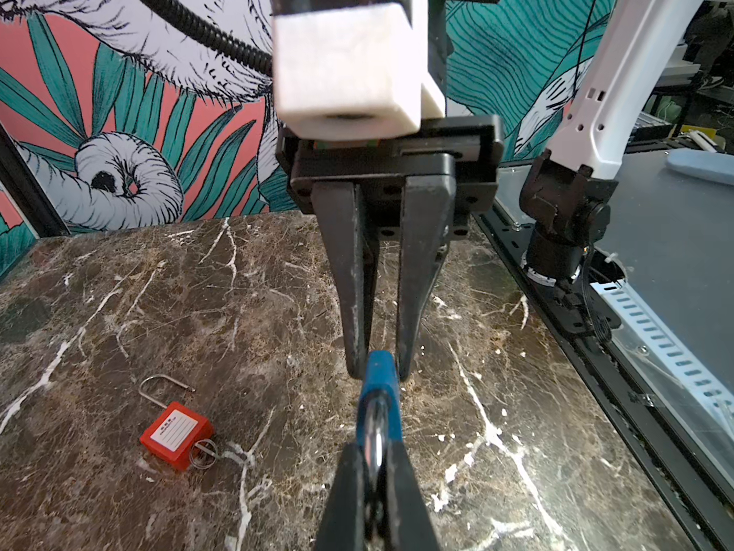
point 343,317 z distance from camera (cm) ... 14.8
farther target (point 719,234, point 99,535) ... point 719,234
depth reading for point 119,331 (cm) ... 43.9
